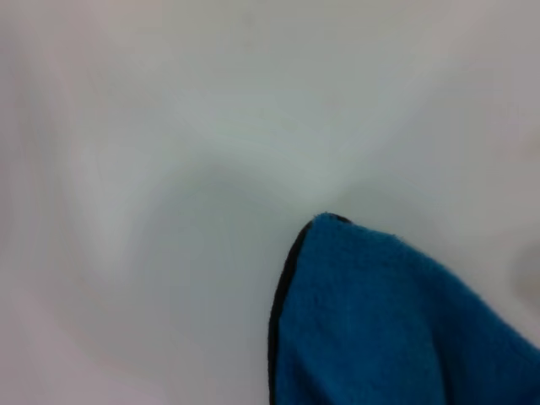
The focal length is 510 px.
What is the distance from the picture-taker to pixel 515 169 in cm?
19.5

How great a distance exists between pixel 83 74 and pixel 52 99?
16 millimetres

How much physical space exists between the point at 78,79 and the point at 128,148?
1.31 inches

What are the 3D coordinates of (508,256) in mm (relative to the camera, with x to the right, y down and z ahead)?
(89, 20, 198)

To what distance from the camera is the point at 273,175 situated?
0.664ft

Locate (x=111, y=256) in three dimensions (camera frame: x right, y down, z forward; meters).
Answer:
(-0.067, 0.022, 0.211)

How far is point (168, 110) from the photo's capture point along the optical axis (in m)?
0.20

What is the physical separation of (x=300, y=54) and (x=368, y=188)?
0.190 feet

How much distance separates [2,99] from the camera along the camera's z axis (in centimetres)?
20.9

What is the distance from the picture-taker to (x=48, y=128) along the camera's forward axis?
209 mm

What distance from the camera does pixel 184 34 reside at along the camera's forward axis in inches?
7.86

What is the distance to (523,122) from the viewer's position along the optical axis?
0.19m

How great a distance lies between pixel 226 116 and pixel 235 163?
1.9 centimetres

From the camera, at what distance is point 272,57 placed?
19.8 cm

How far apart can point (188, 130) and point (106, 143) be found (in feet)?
0.11

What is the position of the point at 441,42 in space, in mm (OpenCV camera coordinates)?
(62, -60, 192)

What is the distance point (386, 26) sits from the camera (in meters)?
0.19

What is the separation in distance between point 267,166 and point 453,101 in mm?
74
